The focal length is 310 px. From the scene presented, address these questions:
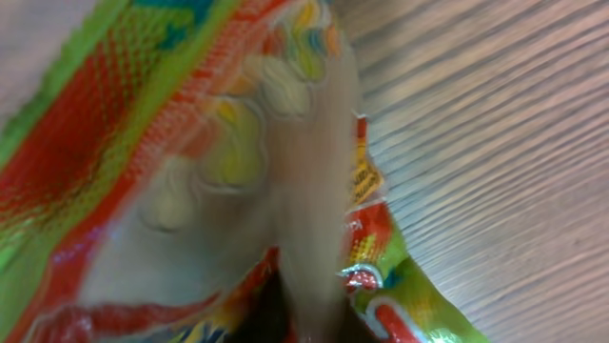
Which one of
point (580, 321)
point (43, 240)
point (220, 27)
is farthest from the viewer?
point (580, 321)

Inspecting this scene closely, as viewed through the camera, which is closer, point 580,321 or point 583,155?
point 583,155

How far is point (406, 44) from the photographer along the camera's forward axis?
0.110 metres

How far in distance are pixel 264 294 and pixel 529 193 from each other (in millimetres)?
145

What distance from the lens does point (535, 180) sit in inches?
5.79

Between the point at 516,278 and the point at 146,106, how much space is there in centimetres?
21.7

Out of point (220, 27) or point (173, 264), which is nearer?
point (220, 27)

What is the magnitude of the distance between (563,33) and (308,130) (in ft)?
0.337

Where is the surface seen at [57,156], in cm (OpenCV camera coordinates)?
(-9.4, -0.5, 11.8)

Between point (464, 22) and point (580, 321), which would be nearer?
point (464, 22)

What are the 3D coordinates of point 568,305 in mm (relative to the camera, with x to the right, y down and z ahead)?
(176, 89, 202)

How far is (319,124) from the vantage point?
0.357 feet

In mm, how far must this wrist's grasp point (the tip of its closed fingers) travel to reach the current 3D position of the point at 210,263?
60

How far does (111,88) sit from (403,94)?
10.9 centimetres

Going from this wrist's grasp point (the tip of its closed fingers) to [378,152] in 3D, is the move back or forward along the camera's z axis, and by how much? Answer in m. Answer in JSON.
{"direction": "forward", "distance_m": 0.035}

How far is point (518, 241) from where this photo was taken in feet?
0.547

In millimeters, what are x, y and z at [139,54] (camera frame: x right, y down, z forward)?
(-57, -41, 108)

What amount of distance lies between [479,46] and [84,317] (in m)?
0.207

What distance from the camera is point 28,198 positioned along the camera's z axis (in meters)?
0.122

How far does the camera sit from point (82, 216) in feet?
0.428

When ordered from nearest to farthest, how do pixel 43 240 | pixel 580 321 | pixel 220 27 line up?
pixel 220 27
pixel 43 240
pixel 580 321

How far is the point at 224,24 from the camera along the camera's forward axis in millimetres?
105

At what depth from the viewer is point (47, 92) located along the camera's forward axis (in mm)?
107

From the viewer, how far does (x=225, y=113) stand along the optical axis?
0.379ft

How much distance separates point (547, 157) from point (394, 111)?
8.2 cm

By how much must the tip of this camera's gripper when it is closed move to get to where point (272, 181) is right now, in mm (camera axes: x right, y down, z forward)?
(-11, -31, 23)

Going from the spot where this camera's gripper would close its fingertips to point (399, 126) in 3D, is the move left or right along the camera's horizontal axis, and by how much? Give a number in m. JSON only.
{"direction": "right", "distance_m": 0.040}
